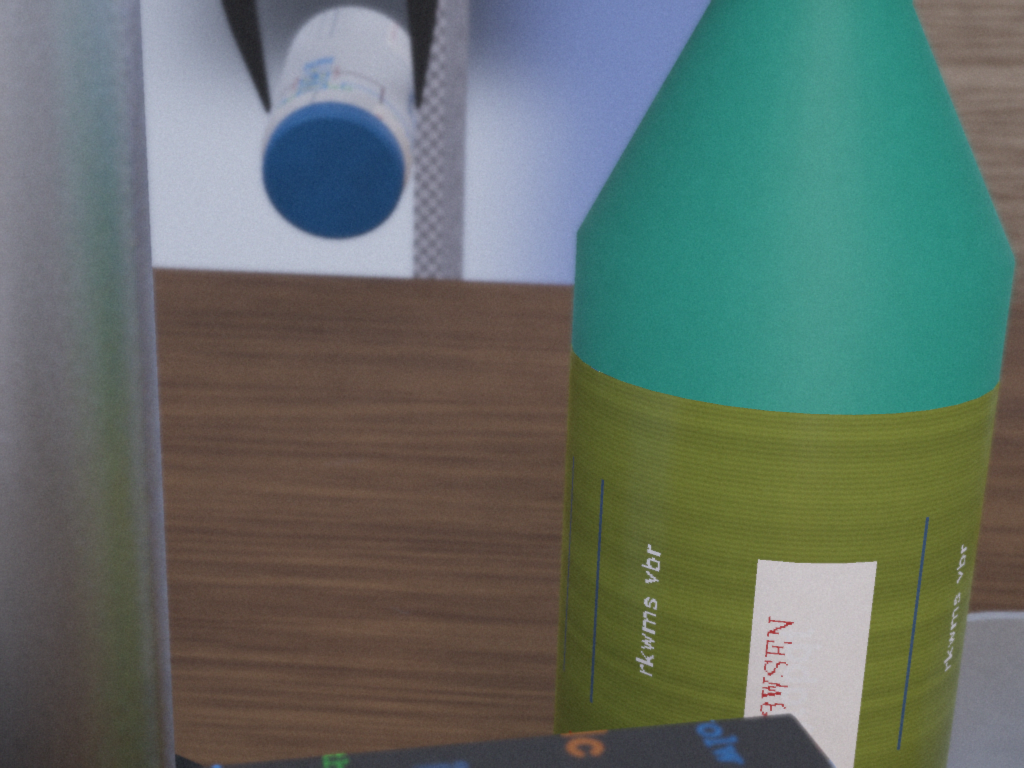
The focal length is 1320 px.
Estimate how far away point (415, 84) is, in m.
0.631
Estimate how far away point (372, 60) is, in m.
0.623
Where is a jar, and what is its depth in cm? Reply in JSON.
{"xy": [341, 126], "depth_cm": 57.5}
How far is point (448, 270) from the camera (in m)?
1.674
